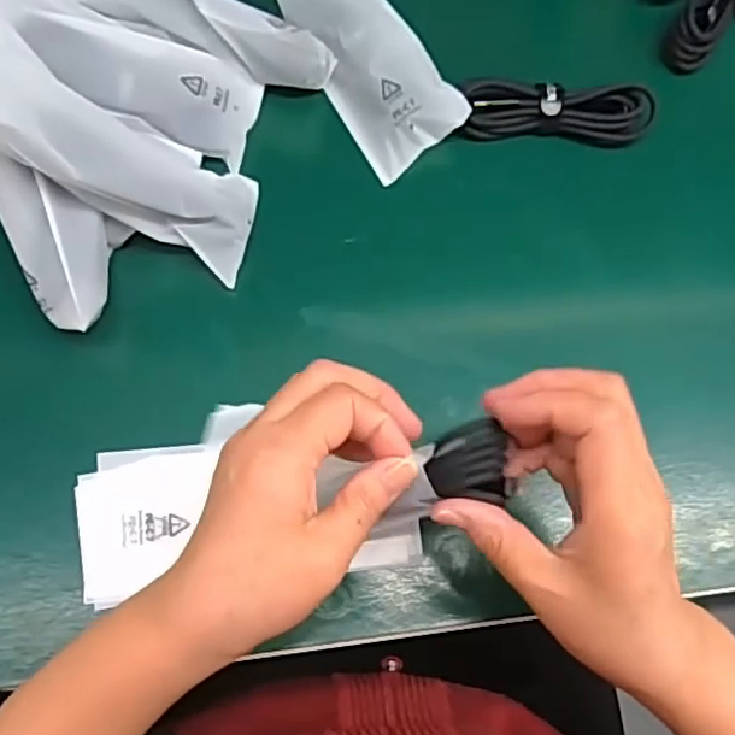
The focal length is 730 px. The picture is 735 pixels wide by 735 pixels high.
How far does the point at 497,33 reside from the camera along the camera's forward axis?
1.784 feet

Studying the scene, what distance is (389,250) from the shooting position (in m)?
0.423

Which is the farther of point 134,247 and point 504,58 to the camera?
point 504,58

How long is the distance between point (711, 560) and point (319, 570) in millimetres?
233

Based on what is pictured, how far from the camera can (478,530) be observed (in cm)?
28.0

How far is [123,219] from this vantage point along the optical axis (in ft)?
1.265

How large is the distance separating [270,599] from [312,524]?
3.1 cm

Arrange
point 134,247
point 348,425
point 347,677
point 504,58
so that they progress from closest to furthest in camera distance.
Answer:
point 348,425 < point 347,677 < point 134,247 < point 504,58

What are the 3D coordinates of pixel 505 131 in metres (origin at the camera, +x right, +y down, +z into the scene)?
(0.081, -0.131, 0.440)

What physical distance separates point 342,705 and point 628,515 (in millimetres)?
172

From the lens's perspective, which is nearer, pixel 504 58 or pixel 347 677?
pixel 347 677

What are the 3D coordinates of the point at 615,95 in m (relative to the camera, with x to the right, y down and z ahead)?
(0.142, -0.150, 0.436)

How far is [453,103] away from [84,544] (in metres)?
0.305

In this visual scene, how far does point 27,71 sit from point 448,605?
32.0 centimetres

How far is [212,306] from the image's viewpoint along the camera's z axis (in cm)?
41.1

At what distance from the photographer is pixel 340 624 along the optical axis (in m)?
0.353

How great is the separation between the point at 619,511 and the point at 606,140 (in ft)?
0.874

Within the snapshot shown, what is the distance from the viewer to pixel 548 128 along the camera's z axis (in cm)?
44.0

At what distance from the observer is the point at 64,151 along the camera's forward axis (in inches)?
13.61

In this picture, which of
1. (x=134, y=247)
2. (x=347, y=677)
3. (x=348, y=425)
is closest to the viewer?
(x=348, y=425)

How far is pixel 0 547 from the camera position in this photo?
360 mm

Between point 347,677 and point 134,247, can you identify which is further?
point 134,247

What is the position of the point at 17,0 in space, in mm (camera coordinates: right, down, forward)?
(-171, -175, 396)
